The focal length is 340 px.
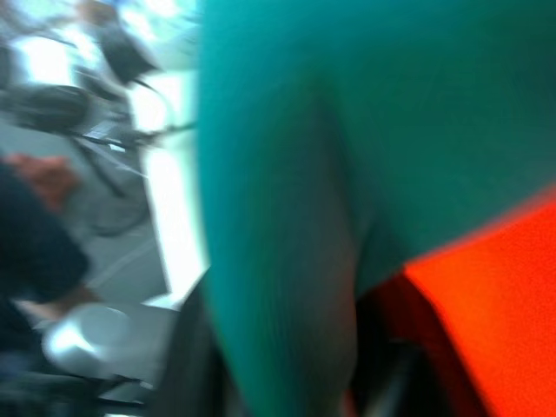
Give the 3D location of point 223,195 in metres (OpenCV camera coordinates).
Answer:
(-0.009, -0.002, 0.060)

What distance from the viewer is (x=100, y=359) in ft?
1.188

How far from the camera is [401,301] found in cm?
6.3

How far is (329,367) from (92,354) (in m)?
0.386

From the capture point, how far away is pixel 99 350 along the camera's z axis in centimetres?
36.6

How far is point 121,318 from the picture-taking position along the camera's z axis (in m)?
0.404

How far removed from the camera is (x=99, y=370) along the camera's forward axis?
357 mm

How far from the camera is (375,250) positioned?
0.063 m

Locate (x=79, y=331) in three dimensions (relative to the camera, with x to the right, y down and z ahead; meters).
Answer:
(-0.213, 0.135, 0.372)

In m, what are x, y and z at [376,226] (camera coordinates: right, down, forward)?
(0.019, 0.003, 0.062)

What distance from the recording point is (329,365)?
0.059 meters

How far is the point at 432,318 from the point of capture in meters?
0.062

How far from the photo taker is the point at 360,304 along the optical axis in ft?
0.209

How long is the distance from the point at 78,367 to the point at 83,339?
0.028m
